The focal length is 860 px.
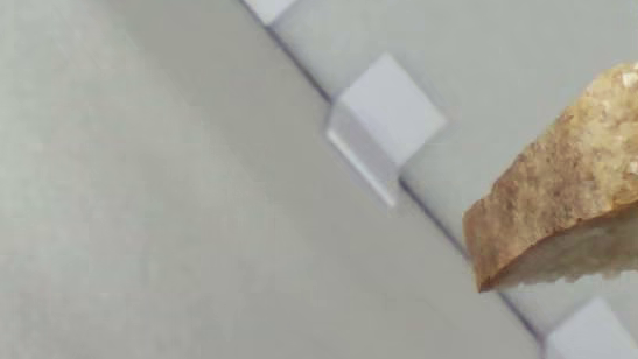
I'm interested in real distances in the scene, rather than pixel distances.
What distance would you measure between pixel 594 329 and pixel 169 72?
0.43 m

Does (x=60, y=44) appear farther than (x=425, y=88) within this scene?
No

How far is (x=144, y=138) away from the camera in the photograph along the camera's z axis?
1.746 ft

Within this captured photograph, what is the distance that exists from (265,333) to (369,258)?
10.6 centimetres

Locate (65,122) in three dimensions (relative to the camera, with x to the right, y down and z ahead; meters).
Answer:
(-0.147, -0.033, 0.494)

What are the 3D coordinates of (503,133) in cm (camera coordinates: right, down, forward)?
(14.7, -3.8, 74.2)

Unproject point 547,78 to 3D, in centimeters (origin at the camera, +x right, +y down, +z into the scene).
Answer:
(18.3, -8.3, 75.0)

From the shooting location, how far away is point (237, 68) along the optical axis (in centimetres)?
61.7

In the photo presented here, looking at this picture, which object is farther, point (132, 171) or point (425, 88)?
point (425, 88)

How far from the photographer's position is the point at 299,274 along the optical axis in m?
0.59

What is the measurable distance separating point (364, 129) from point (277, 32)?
10.3 cm

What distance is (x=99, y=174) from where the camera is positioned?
1.618ft

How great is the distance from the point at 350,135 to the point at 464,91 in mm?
110

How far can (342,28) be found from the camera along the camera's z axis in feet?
2.26

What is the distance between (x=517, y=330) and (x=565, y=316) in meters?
0.06

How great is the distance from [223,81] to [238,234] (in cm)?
11.5

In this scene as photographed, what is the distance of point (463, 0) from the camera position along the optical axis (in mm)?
720

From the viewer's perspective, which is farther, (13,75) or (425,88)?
(425,88)

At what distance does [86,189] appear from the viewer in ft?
1.60

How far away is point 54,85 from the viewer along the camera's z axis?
494mm

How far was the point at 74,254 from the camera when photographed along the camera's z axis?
478 mm
